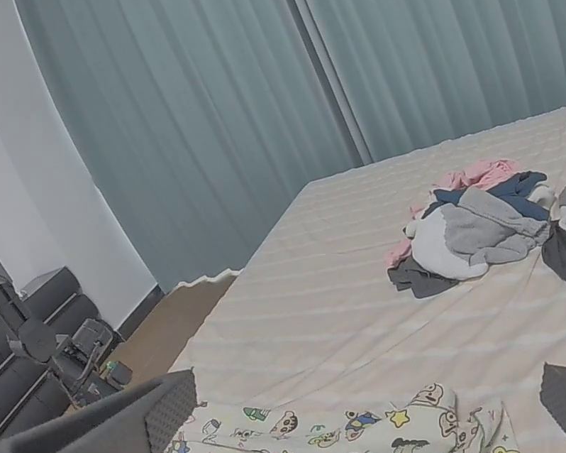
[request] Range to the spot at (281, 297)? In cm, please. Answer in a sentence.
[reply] From the lens, the spot at (281, 297) is about 91.7 cm away.
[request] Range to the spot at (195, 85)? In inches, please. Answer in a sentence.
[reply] Along the camera's viewing axis, the spot at (195, 85) is 71.2 in out.
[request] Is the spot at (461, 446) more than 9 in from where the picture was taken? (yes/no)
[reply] Yes.
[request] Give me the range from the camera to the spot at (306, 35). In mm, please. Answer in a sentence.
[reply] The z-distance from the camera to the spot at (306, 35) is 1517 mm.
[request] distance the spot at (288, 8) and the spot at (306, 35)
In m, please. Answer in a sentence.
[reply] The direct distance between the spot at (288, 8) and the spot at (306, 35) works out to 0.149 m.
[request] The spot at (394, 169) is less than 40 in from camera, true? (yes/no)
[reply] No.
